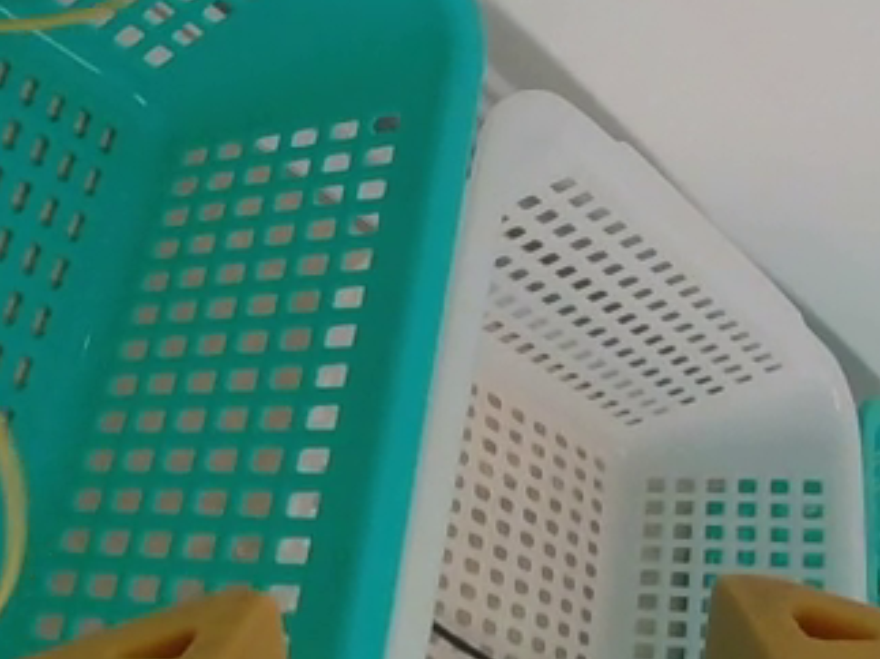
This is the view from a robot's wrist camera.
Question: If the white basket at (x=660, y=431) were pushed to the right in the image, would it end up nearer the photo's centre?
Answer: no

Question: Of the left or right border of the picture, which does the teal basket at (x=170, y=221) sit away from?
Answer: right

Question: If the image were mistakenly rotated 180 degrees, which side of centre would the white basket at (x=660, y=431) land on, right or left?
Answer: left

